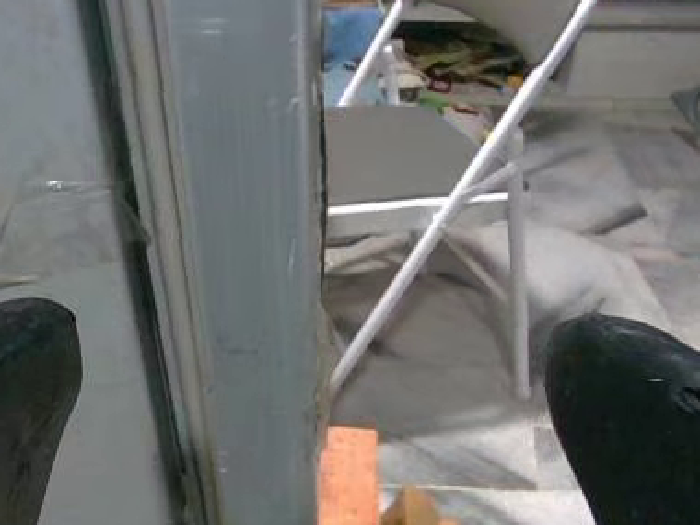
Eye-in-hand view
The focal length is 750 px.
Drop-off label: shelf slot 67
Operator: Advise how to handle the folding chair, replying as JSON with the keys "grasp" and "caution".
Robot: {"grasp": "Hold it firmly by one of the tubular frame bars", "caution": "Keep clear of the pivot joints, as the chair may fold while being moved"}
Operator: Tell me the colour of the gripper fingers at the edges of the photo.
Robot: The gripper fingers are black.
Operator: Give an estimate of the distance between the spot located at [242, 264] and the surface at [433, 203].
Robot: ~0.828 metres
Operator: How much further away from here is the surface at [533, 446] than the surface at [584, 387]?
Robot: ~1.068 metres
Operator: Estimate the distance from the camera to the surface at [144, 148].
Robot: ~0.157 metres
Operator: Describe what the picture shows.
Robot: Between two dark gripper fingers, a grey vertical post or frame stands in front of a folding chair on a pale tiled floor, with an orange object at the bottom and assorted items in the background.
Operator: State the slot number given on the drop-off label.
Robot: Shelf slot 67
